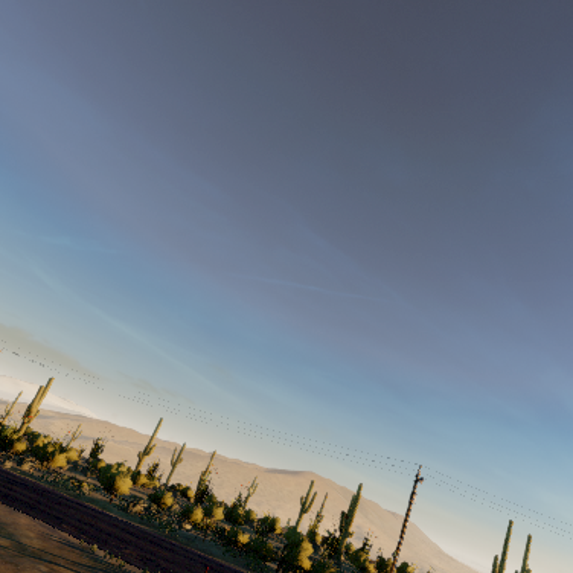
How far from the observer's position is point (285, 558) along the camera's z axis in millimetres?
28971

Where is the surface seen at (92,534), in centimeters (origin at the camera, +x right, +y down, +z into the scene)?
(-806, 1076, 2118)

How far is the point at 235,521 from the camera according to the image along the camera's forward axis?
51.2 m

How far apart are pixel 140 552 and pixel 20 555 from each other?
659cm

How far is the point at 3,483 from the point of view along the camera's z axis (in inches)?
1061

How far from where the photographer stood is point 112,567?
16.9m

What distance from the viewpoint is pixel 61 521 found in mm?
21689

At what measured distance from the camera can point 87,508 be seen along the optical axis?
2855cm

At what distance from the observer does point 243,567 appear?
87.1 ft

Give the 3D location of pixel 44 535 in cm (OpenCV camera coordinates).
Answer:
(-867, 933, 1846)

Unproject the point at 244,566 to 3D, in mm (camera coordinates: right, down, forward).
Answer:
(-2132, 15815, 26534)

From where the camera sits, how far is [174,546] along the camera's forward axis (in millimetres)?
25386

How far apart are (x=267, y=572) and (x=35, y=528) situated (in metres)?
12.6

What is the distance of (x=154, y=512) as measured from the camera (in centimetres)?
3404
